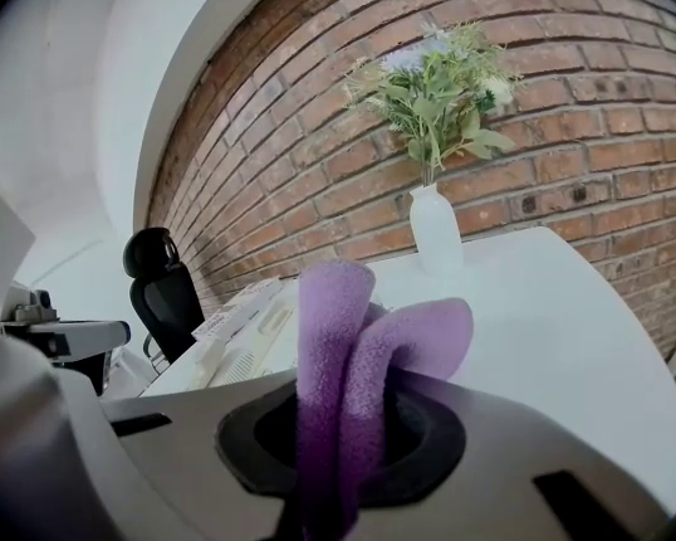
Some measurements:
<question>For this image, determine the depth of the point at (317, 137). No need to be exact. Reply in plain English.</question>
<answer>Along the camera's viewing axis, the point at (317, 137) is 34cm out.</answer>
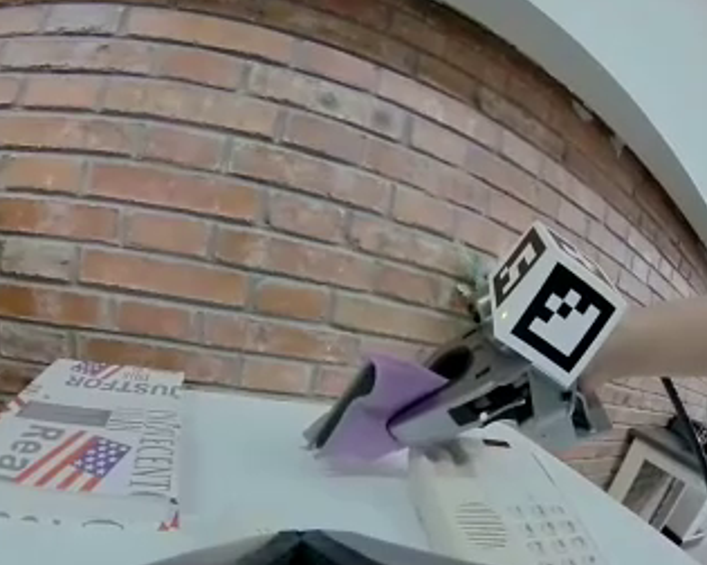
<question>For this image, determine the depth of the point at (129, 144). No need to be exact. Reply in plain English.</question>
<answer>Along the camera's viewing axis, the point at (129, 144) is 39cm out.</answer>
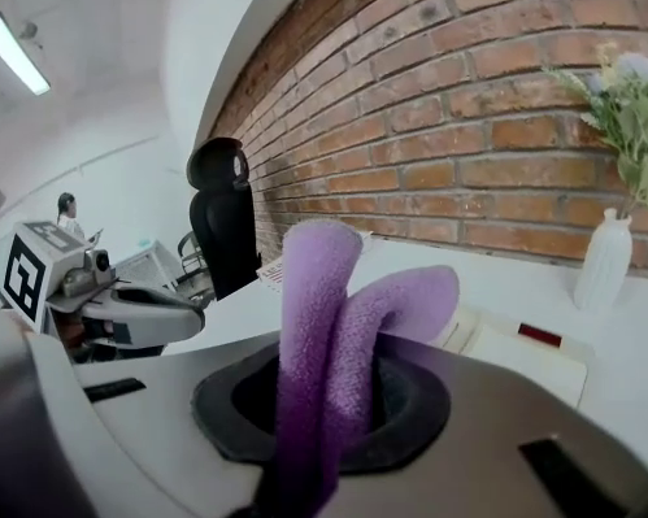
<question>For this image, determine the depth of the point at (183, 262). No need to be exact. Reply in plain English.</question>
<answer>Along the camera's viewing axis, the point at (183, 262) is 251cm out.</answer>
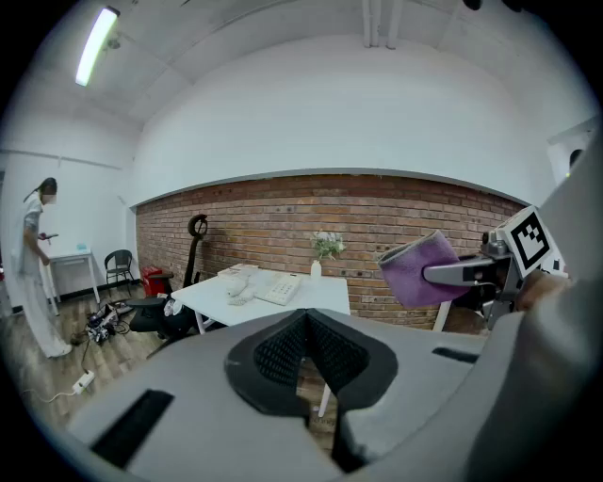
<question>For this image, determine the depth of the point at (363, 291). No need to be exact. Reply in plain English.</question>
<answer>Along the camera's viewing axis, the point at (363, 291) is 90cm out.</answer>
